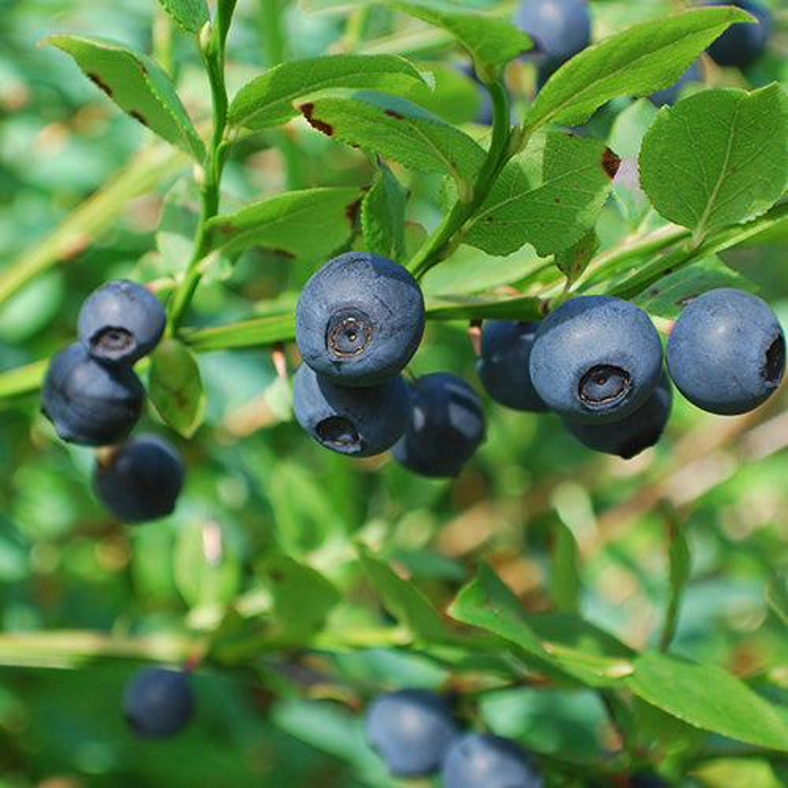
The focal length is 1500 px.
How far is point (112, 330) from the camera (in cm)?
11.5
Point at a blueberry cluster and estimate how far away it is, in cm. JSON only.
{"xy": [114, 399], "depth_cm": 12.0}
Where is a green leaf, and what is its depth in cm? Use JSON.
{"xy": [629, 63], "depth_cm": 9.3}
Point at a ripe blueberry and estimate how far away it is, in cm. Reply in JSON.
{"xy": [596, 358], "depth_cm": 9.8}
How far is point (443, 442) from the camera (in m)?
0.125
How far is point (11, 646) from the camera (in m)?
0.157
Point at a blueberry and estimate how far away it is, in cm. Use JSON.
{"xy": [360, 319], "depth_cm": 9.7}
